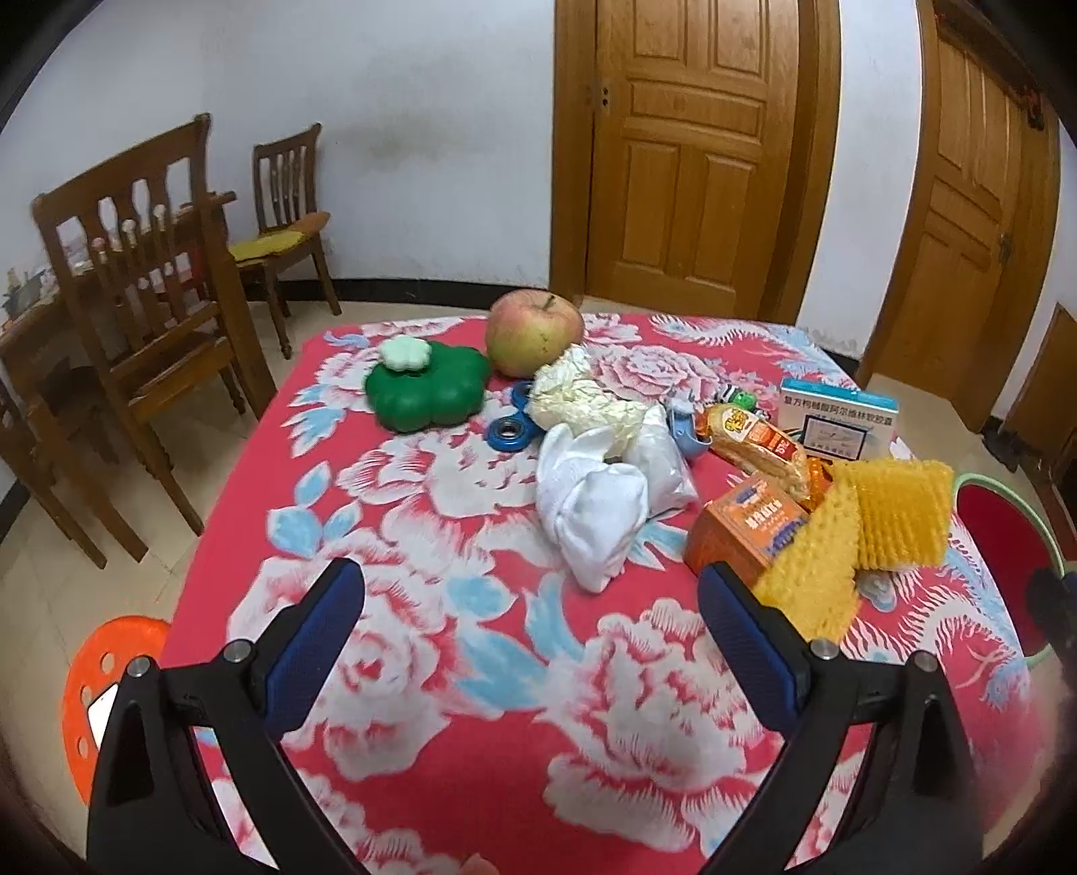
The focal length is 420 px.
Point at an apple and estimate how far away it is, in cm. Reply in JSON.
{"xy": [532, 326], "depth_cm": 27.8}
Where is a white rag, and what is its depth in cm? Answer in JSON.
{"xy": [592, 505], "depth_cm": 17.2}
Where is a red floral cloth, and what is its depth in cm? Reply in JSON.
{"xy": [522, 718], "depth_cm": 14.5}
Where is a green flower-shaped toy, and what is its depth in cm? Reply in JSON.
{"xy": [443, 393], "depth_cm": 27.1}
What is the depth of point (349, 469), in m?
0.249
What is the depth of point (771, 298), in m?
1.370
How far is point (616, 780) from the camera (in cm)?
12.2
